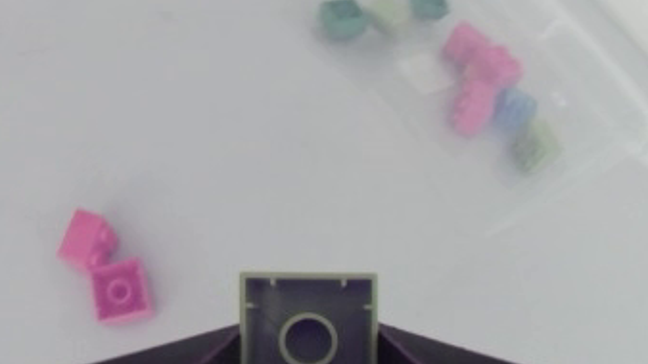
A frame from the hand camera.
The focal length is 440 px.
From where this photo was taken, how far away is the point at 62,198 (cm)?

25.6 cm

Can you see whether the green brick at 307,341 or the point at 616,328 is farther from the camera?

The point at 616,328

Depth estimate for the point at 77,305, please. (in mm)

226 mm

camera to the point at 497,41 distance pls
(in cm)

18.6 cm

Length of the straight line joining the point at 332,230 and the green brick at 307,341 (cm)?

18.7 cm

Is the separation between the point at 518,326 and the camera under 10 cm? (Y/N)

N

